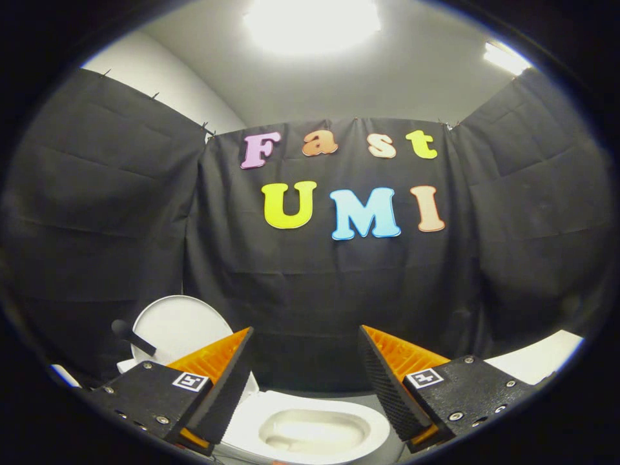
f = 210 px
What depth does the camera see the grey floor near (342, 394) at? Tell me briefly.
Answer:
About 84.5 cm from the camera.
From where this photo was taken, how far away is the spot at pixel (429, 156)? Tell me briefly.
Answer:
Around 115.3 cm.
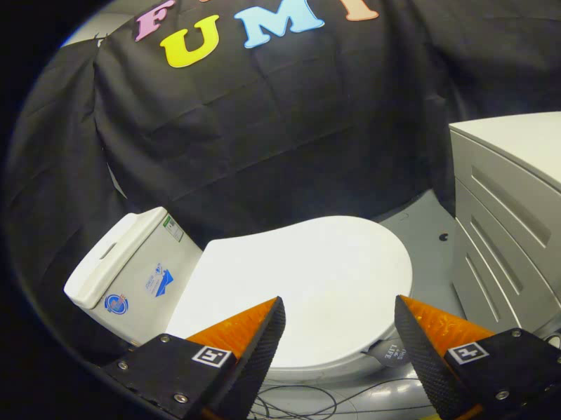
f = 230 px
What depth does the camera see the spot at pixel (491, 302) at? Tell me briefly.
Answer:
About 23.8 cm from the camera.
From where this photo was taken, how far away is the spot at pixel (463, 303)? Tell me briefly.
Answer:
Around 41.3 cm.
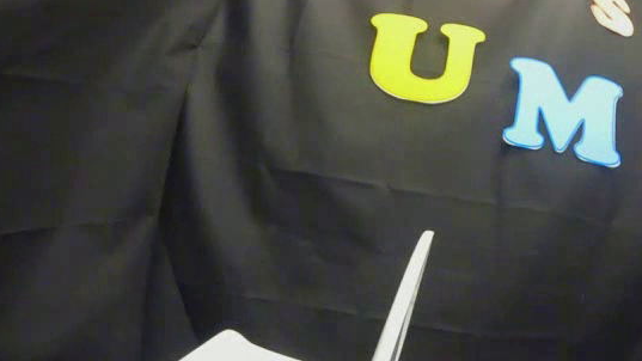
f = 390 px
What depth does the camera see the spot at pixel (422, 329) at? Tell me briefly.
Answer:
About 92.6 cm from the camera.
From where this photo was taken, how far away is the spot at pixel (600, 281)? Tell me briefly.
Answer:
Around 84.6 cm.
